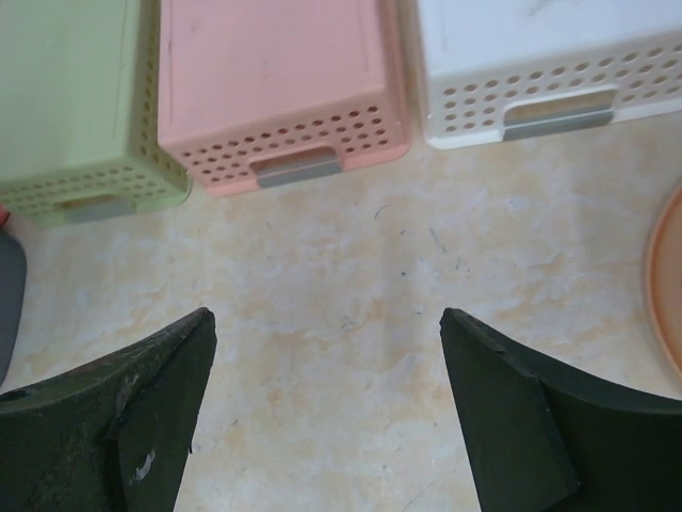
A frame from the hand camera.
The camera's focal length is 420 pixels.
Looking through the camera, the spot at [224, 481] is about 34.5 cm away.
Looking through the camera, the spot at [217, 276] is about 39.0 cm away.
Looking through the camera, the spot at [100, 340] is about 40.9 cm away.
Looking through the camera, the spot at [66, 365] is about 41.4 cm away.
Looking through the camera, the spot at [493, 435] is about 10.2 cm away.
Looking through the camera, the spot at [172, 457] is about 10.9 cm away.
